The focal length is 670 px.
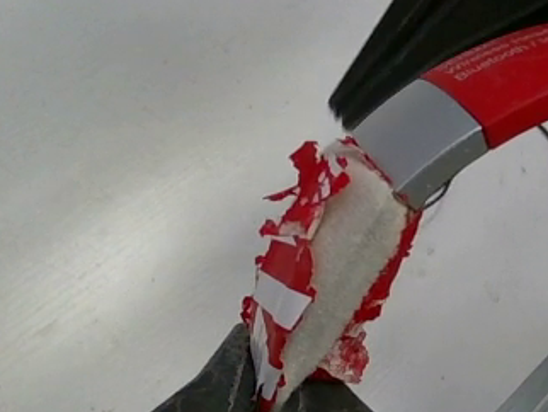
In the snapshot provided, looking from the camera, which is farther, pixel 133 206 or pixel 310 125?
pixel 310 125

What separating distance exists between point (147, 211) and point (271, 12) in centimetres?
15.8

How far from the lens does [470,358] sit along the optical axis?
0.42 metres

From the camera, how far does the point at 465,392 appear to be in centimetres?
41.0

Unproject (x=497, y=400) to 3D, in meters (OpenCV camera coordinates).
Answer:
(0.145, 0.126, 0.415)

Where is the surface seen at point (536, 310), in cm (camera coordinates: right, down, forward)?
(17.9, 7.1, 44.2)

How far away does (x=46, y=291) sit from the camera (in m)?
0.36

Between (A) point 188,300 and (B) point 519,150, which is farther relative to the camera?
(B) point 519,150

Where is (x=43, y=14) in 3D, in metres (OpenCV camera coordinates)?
(-0.132, -0.109, 0.401)

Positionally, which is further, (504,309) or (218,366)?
(504,309)

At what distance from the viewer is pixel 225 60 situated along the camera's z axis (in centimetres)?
42.6

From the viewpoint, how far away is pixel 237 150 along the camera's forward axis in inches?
16.22

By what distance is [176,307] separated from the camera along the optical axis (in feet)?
1.23

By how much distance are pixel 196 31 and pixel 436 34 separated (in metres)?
0.27

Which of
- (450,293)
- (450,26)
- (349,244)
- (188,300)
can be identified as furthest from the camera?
(450,293)

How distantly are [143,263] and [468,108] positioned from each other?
0.30 m

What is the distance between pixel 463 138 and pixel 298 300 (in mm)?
32

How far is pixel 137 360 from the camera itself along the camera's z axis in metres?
0.36

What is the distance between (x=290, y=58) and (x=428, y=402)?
23.5cm

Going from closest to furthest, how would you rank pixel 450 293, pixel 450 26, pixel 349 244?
pixel 349 244 < pixel 450 26 < pixel 450 293

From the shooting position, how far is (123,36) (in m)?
0.41

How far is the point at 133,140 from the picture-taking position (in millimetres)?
395

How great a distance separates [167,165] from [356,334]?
30.7 centimetres
